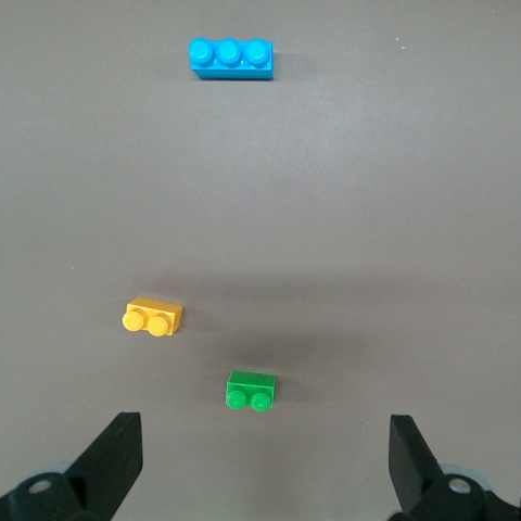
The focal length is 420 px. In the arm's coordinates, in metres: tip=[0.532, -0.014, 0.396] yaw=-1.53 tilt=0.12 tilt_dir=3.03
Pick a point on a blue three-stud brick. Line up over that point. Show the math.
Blue three-stud brick: at (232, 59)
Where the gripper would land: (291, 250)
Gap right in the image ≈ -0.059 m
Gap up in the image ≈ 0.226 m
Image right, in the arm's axes = (cos(yaw), sin(yaw)) = (cos(-1.53), sin(-1.53)) = (0.041, -0.999)
Image up, in the arm's axes = (-sin(yaw), cos(yaw)) = (0.999, 0.041)
Move = gap right × image right + gap up × image up = -0.059 × (0.041, -0.999) + 0.226 × (0.999, 0.041) = (0.223, 0.068) m
New position = tip + move = (0.532, -0.014) + (0.223, 0.068) = (0.755, 0.054) m
Distance to move = √(0.223² + 0.068²) = 0.233 m
Lined up before the move (within 0.02 m)? 0.233 ≥ 0.02, so no
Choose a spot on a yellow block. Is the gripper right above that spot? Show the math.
Yellow block: at (153, 317)
Where the gripper would land: (291, 250)
Gap right in the image ≈ -0.171 m
Gap up in the image ≈ -0.071 m
Image right, in the arm's axes = (cos(yaw), sin(yaw)) = (cos(-1.53), sin(-1.53)) = (0.041, -0.999)
Image up, in the arm's axes = (-sin(yaw), cos(yaw)) = (0.999, 0.041)
Move = gap right × image right + gap up × image up = -0.171 × (0.041, -0.999) + (-0.071) × (0.999, 0.041) = (-0.078, 0.168) m
New position = tip + move = (0.532, -0.014) + (-0.078, 0.168) = (0.454, 0.154) m
Distance to move = √((-0.078)² + 0.168²) = 0.185 m
Lined up (within 0.02 m)? 0.185 ≥ 0.02, so no
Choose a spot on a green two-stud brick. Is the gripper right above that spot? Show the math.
Green two-stud brick: at (251, 389)
Where the gripper would land: (291, 250)
Gap right in the image ≈ -0.056 m
Gap up in the image ≈ -0.175 m
Image right, in the arm's axes = (cos(yaw), sin(yaw)) = (cos(-1.53), sin(-1.53)) = (0.041, -0.999)
Image up, in the arm's axes = (-sin(yaw), cos(yaw)) = (0.999, 0.041)
Move = gap right × image right + gap up × image up = -0.056 × (0.041, -0.999) + (-0.175) × (0.999, 0.041) = (-0.177, 0.049) m
New position = tip + move = (0.532, -0.014) + (-0.177, 0.049) = (0.355, 0.035) m
Distance to move = √((-0.177)² + 0.049²) = 0.184 m
Lined up (within 0.02 m)? 0.184 ≥ 0.02, so no
